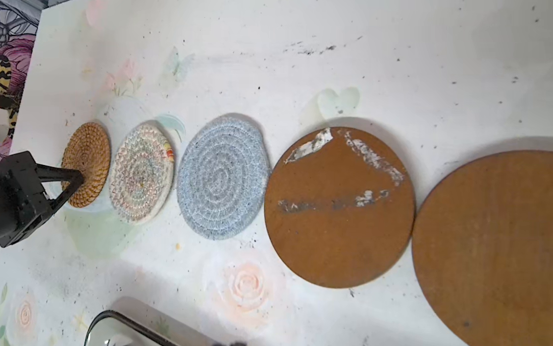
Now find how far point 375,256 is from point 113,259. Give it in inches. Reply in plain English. As the crow flies, point 113,259 to point 375,256 is 11.4 in.
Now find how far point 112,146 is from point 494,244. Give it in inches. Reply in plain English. As the crow flies, point 494,244 to point 112,146 is 15.3 in.
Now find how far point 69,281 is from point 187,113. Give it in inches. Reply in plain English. As the crow flies, point 187,113 to point 69,281 is 10.3 in.
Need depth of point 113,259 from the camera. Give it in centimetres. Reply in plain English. The camera sees point 113,259 at a depth of 37.3 cm.
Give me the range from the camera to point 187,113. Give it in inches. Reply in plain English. Point 187,113 has a depth from the camera of 14.0 in.
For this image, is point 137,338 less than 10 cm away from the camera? No.
